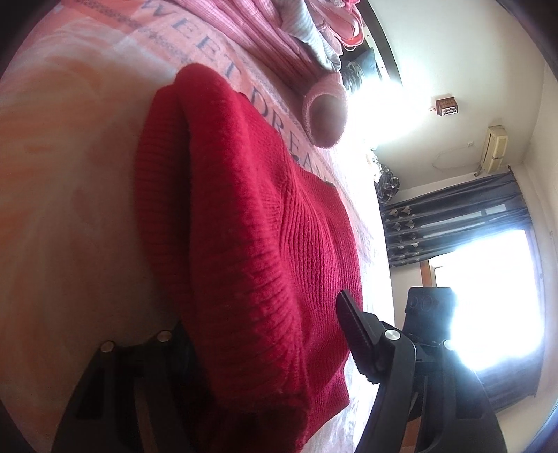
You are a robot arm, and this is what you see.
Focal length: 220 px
From the camera's viewpoint, is the spot at column 352, row 163 closer in than the red knit sweater at column 244, row 216? Answer: no
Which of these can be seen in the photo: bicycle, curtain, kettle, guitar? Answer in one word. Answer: Curtain
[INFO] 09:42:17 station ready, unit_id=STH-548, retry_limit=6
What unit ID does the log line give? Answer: The unit ID is STH-548.
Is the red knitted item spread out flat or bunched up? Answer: It is bunched up in a raised heap.
Work out how far the spot at column 381, row 77 is from the camera's viewpoint. Tell me briefly. Answer: About 47.4 inches.
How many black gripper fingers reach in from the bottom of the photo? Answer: Two black gripper fingers reach in from the bottom.
